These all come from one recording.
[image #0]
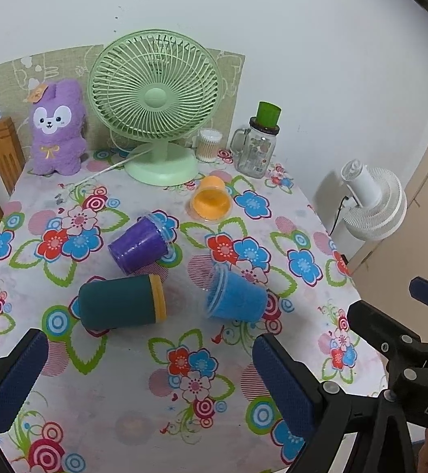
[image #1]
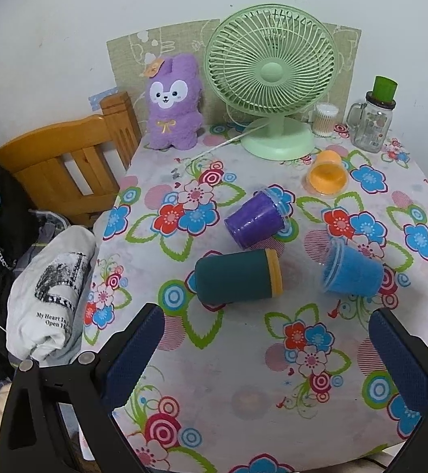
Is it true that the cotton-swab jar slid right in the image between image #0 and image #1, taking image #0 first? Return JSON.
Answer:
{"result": "yes"}
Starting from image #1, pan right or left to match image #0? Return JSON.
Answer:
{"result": "right"}
